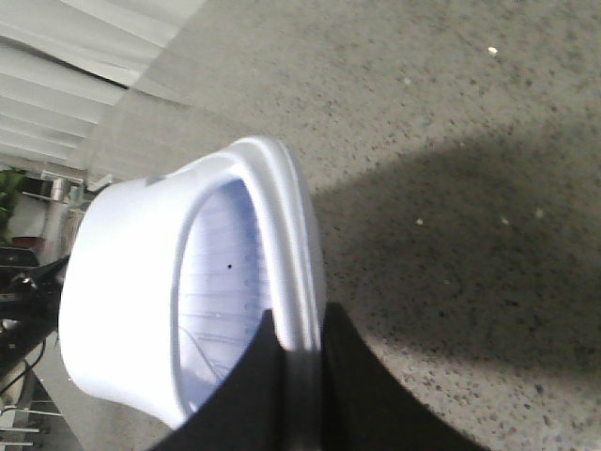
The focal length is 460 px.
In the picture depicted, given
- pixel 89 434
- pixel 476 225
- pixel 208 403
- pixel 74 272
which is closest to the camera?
pixel 208 403

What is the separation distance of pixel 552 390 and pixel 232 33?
491mm

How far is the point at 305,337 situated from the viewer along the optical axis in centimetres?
9.4

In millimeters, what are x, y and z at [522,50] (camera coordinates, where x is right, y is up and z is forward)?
(104, 79, 221)

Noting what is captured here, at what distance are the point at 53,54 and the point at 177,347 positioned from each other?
34.90 inches

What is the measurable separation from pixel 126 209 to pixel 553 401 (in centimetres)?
17.3

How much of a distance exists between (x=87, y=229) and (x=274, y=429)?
125mm

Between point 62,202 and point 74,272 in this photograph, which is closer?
point 74,272

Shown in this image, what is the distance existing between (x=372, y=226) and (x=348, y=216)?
25 millimetres

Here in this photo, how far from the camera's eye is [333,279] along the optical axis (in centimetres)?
29.6

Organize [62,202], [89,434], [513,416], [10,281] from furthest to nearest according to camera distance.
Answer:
1. [62,202]
2. [89,434]
3. [10,281]
4. [513,416]

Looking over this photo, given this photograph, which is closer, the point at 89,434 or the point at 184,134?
the point at 184,134

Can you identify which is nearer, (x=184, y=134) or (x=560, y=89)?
(x=560, y=89)

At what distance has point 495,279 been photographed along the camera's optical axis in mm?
207

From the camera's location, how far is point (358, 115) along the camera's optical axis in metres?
0.314

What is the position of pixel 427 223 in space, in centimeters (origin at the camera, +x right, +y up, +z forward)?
(6.6, -0.4, 24.5)

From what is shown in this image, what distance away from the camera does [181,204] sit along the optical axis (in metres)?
0.134

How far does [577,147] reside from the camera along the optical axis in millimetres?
191

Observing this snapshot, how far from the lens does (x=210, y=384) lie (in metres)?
0.162

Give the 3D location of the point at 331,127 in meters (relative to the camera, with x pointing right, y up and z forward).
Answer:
(0.020, 0.065, 0.337)

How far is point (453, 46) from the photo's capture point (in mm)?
258

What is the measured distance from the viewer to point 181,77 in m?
0.666
